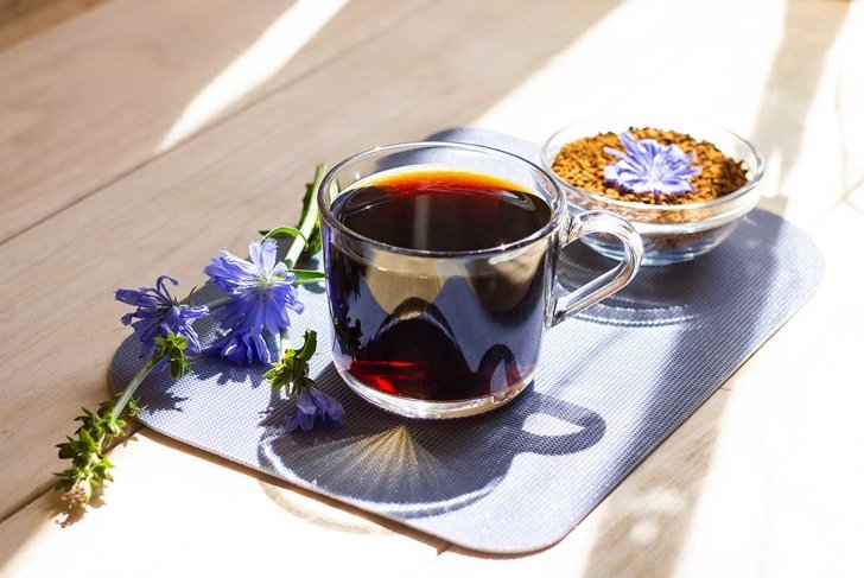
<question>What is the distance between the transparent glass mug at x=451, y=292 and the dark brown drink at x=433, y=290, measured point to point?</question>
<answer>Looks like 6 mm.</answer>
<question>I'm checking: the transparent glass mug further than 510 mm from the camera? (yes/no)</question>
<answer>yes</answer>
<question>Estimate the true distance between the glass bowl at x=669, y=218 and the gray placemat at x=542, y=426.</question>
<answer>Around 126 mm, point to point.</answer>
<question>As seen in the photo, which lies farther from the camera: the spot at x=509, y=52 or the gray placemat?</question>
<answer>That's the spot at x=509, y=52.</answer>
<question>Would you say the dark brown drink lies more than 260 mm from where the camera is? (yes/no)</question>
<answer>yes</answer>
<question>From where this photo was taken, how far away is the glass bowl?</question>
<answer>759 mm.</answer>
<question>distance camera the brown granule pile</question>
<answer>The brown granule pile sits about 796 mm away.</answer>
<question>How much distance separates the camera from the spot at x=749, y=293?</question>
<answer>Maybe 758 mm.</answer>
